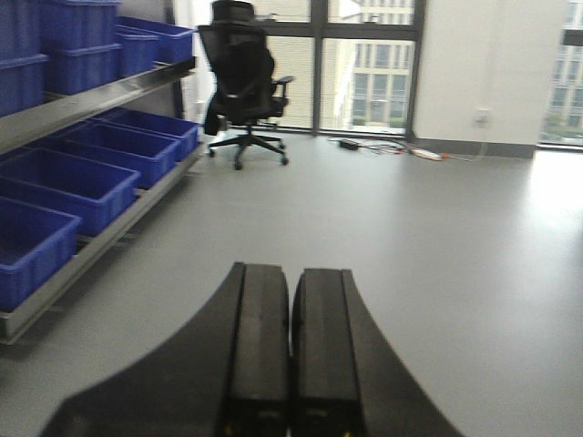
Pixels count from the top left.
Roughly how much farther back than the surface at (x=174, y=152) is the surface at (x=408, y=118)?

about 1.26 meters

Roughly how much farther back than the surface at (x=368, y=257) is the surface at (x=260, y=85)?

about 1.01 meters

Roughly how much farther back than the surface at (x=377, y=265) is the surface at (x=236, y=202)?

about 0.63 meters

please estimate depth for the surface at (x=390, y=142)

about 3.79 meters

